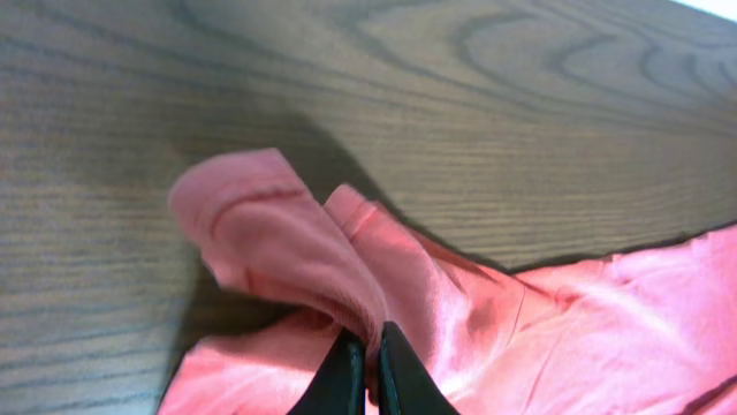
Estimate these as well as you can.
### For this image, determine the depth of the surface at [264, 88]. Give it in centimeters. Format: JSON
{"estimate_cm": 21.8}

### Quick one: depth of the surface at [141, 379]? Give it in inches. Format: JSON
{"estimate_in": 7.0}

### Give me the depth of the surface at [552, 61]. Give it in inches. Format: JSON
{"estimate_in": 12.9}

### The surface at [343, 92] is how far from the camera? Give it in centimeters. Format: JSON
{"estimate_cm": 23.9}

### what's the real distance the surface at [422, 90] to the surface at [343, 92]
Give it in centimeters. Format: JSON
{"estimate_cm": 6.0}

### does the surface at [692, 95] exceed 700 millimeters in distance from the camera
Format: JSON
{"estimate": false}

